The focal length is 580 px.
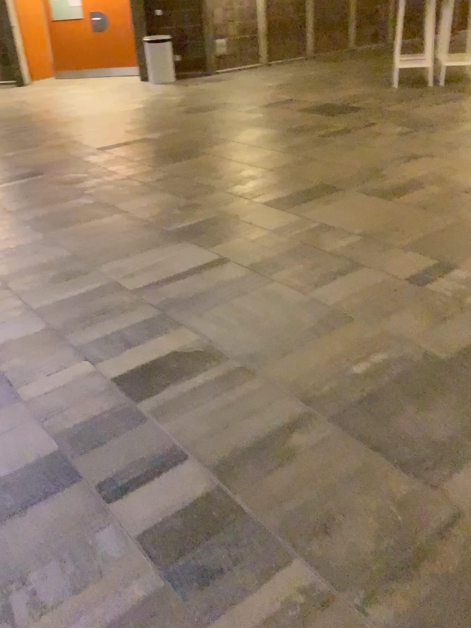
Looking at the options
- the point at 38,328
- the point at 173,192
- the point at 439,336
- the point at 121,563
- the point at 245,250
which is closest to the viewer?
the point at 121,563

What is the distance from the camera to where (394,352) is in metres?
2.37

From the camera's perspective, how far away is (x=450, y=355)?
7.66ft

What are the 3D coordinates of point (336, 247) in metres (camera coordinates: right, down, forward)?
(0.58, -0.38, 3.34)

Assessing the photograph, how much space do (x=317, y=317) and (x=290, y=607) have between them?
145 cm

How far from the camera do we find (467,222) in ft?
11.8

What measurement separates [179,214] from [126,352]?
1.77 meters

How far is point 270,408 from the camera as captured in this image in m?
2.12

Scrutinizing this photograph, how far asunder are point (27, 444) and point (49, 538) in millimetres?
451

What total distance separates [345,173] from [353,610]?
381 centimetres

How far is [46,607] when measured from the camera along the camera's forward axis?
147 cm

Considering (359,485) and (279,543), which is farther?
(359,485)

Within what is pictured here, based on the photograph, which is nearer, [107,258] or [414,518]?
[414,518]

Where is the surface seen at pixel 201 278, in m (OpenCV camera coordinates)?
(-0.18, -0.19, 3.12)

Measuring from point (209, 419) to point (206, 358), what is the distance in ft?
1.31

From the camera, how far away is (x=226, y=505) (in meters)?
1.73

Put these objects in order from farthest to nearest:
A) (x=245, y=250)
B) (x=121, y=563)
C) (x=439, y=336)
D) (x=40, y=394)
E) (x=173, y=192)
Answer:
(x=173, y=192), (x=245, y=250), (x=439, y=336), (x=40, y=394), (x=121, y=563)

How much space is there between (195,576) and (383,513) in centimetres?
56

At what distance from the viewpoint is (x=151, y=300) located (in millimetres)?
2928

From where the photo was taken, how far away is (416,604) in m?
1.42

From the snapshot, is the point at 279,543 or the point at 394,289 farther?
the point at 394,289

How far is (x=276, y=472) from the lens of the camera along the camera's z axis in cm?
184

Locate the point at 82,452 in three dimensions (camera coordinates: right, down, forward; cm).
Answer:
(-51, 46, 196)
